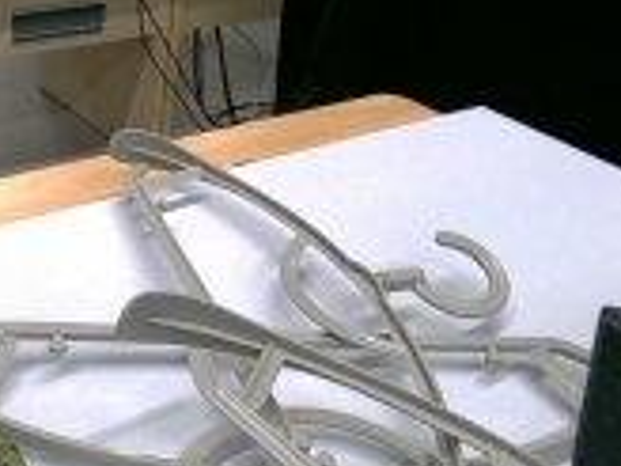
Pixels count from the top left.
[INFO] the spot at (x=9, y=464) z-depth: 19.0 centimeters.
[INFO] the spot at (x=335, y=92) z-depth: 164.6 centimeters.
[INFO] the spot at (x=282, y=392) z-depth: 41.5 centimeters.
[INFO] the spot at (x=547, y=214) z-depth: 64.1 centimeters.
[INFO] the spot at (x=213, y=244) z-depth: 52.3 centimeters.
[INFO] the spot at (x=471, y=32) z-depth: 145.0 centimeters.
